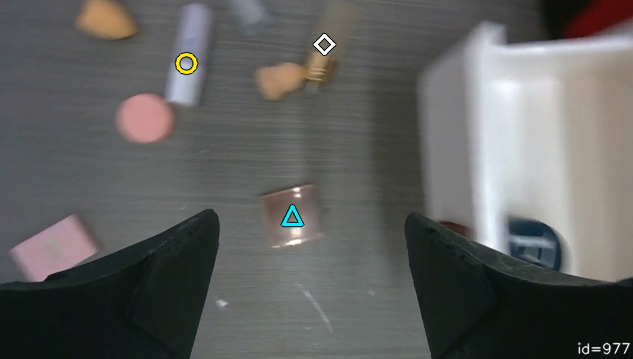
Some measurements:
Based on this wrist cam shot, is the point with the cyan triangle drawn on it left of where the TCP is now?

Yes

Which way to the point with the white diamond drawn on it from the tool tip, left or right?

Right

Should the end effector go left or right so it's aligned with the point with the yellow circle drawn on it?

Left

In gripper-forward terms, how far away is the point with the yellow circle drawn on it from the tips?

About 9.9 inches

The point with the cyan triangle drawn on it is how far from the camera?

About 15.8 inches

